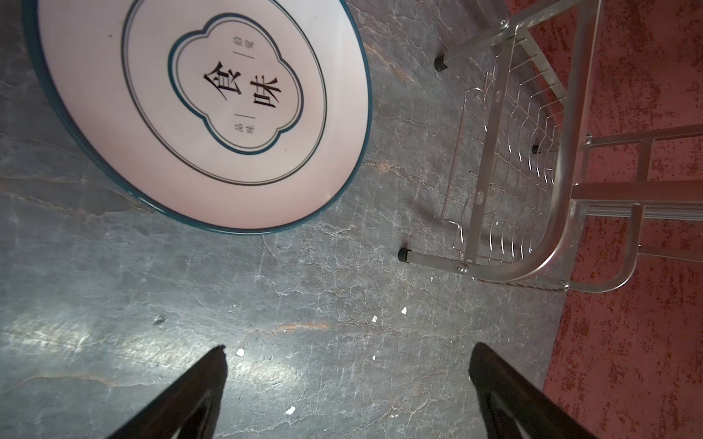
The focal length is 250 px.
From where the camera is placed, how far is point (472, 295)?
40.1 centimetres

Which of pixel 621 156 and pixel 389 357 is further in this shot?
pixel 621 156

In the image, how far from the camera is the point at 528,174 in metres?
0.485

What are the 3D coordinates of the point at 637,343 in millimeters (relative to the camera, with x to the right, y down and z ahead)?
(692, 284, 591)

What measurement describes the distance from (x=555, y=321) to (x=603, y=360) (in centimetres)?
13.6

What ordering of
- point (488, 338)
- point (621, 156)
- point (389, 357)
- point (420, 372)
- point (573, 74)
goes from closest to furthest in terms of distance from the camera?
1. point (573, 74)
2. point (389, 357)
3. point (420, 372)
4. point (488, 338)
5. point (621, 156)

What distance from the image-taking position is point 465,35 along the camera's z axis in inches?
13.42

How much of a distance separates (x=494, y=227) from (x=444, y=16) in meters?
0.307

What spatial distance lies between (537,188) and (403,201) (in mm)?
393

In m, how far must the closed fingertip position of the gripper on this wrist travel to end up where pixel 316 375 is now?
0.181

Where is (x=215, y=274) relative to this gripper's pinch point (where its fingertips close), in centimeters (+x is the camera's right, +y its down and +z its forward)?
(-10.2, -1.0, 9.3)

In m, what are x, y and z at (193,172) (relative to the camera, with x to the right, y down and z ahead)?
(-0.101, -0.027, 0.160)

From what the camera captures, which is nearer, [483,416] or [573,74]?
[483,416]

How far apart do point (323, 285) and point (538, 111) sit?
534 millimetres

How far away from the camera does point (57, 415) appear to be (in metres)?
0.146

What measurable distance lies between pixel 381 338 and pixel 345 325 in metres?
0.060

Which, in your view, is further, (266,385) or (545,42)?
(545,42)

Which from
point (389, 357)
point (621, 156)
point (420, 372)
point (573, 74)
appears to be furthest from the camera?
point (621, 156)

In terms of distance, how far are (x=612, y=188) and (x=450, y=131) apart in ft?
0.661

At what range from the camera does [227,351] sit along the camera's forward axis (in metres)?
0.197

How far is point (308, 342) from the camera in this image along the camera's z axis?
23.7cm

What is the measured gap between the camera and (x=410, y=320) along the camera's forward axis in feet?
1.046

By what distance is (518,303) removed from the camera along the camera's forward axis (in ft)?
1.651

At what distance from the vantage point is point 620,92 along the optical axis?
0.458 m

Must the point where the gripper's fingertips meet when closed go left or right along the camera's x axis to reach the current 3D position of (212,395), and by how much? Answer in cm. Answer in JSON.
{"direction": "left", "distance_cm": 4.8}

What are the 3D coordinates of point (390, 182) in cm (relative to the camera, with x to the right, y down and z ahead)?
(4.8, -3.7, 28.2)

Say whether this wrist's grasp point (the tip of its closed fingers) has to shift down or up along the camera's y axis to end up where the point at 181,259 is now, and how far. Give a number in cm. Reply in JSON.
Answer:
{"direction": "up", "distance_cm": 2.2}
